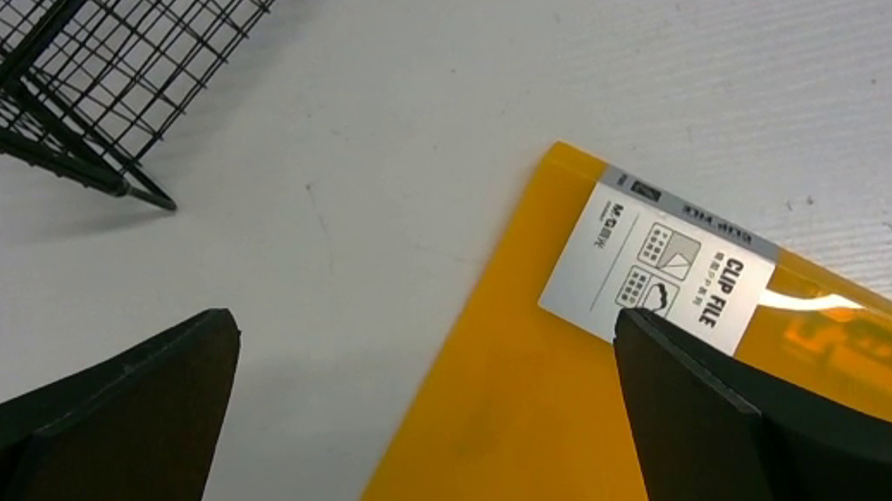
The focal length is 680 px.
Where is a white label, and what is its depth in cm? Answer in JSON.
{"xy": [660, 278], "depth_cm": 24.3}
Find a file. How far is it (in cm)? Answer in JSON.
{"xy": [584, 482], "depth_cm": 24.8}
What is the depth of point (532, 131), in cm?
27.7
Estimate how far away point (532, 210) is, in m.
0.268
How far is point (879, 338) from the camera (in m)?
0.239
